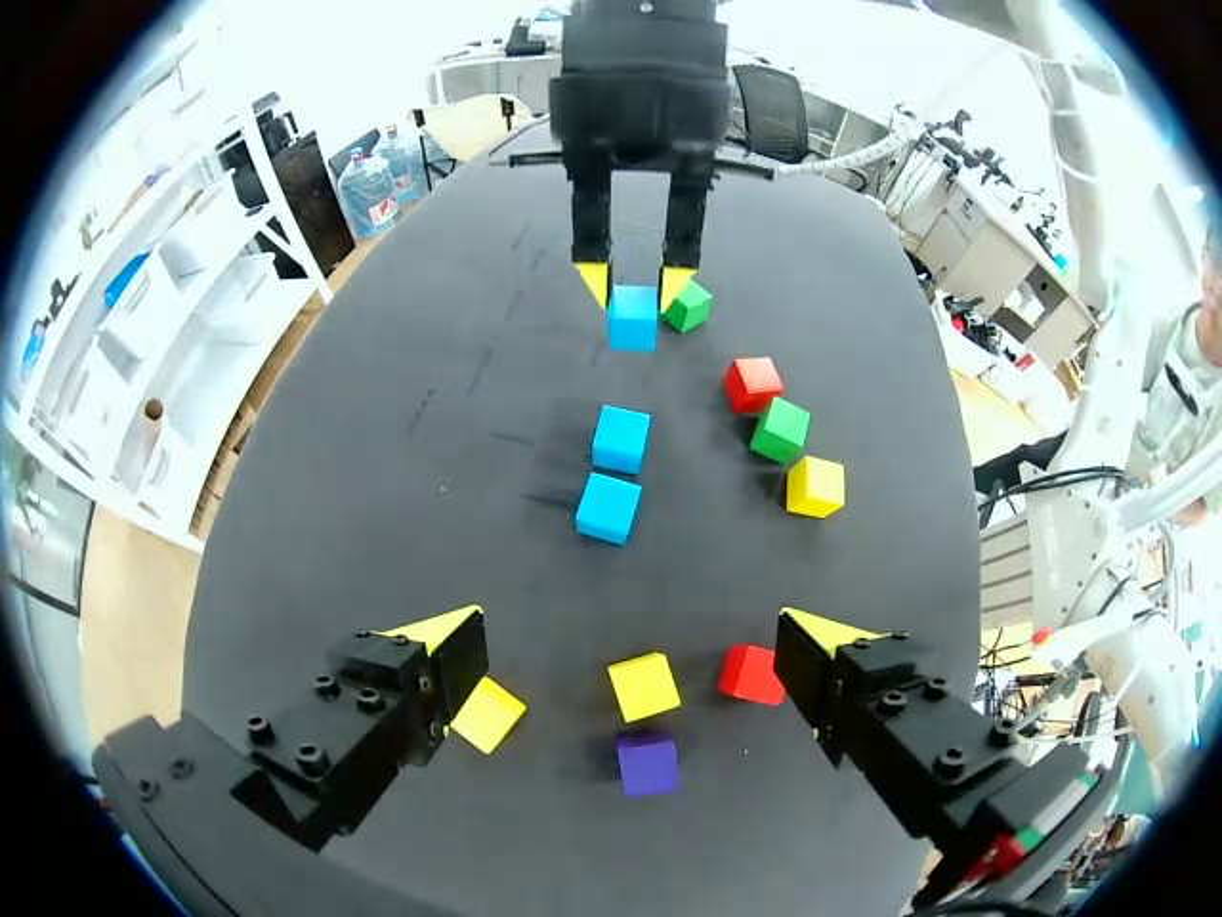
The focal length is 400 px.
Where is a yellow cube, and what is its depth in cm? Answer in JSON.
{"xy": [642, 679], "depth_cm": 18.7}
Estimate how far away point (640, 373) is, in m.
0.30
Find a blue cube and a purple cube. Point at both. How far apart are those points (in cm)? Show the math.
Blue cube: at (608, 497), depth ~ 22.6 cm
Purple cube: at (646, 753), depth ~ 16.9 cm
Gap across the image ~ 13.2 cm
Depth gap = 22.6 - 16.9 = 5.7 cm
Distance = sqrt(gap across the image**2 + depth gap**2) = sqrt(13.2**2 + 5.7**2) = 14.4 cm
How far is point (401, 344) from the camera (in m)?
0.29
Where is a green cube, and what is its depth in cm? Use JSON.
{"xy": [778, 440], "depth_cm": 25.5}
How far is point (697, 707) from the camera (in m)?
0.21
